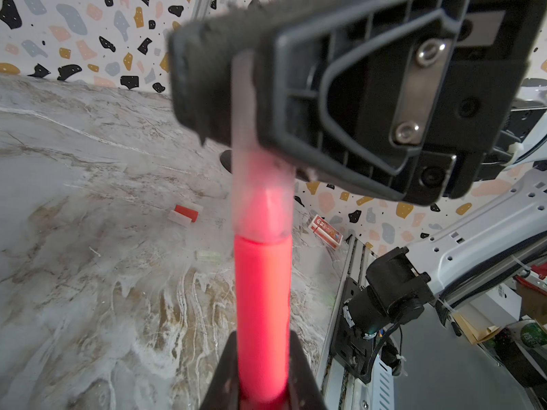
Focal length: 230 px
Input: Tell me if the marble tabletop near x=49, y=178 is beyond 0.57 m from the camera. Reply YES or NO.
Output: NO
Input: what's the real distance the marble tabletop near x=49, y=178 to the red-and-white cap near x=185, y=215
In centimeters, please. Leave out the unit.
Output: 18.3
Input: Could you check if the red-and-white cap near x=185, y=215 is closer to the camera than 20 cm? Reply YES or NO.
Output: NO
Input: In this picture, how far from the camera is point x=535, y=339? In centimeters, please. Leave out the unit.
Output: 64.3
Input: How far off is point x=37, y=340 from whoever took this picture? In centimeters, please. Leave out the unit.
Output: 19.0
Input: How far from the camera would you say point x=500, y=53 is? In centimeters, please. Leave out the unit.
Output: 8.2
